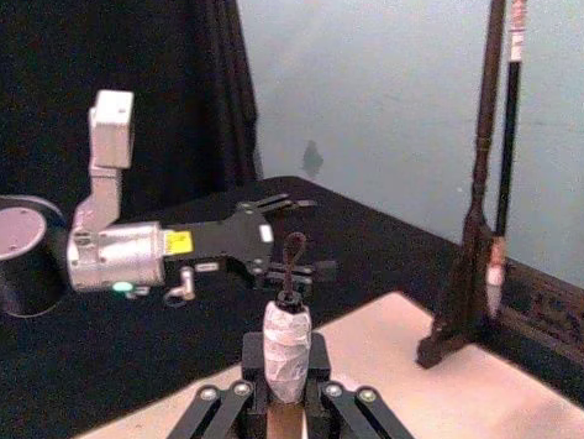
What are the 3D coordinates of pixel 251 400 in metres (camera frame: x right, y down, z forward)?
(-0.011, 0.049, 0.135)

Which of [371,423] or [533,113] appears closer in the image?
[371,423]

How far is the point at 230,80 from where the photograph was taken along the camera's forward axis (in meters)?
1.012

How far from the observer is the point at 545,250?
57.5 centimetres

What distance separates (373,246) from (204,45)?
57.8 centimetres

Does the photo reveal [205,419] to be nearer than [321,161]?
Yes

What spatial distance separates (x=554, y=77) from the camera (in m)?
0.501

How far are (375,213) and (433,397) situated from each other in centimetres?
39.5

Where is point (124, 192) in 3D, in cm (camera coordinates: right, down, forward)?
(-35.4, -5.7, 100.4)

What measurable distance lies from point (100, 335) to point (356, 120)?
494 mm

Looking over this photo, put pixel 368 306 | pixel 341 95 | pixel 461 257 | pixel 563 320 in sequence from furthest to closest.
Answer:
1. pixel 341 95
2. pixel 368 306
3. pixel 461 257
4. pixel 563 320

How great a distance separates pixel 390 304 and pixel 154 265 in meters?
0.278

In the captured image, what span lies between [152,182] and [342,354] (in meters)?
0.679

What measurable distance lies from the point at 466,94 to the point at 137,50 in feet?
2.110

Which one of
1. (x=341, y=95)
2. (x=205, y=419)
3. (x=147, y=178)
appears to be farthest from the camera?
(x=147, y=178)

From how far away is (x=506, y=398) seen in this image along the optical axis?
0.426 m

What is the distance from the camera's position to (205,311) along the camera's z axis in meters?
0.582

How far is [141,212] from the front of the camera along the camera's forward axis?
1.040 metres

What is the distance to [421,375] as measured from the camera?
0.460 meters

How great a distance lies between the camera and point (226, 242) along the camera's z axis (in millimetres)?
434

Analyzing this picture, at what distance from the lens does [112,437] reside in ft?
1.364

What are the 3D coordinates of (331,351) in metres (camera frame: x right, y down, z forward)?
(0.039, 0.132, 0.498)
